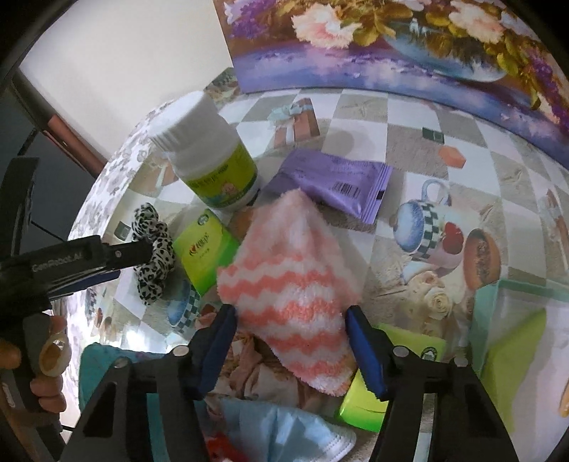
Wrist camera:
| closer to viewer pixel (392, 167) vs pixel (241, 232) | pixel (392, 167) |
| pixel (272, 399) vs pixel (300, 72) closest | pixel (272, 399) |
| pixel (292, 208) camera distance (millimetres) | 144 |
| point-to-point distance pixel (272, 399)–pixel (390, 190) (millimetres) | 176 |
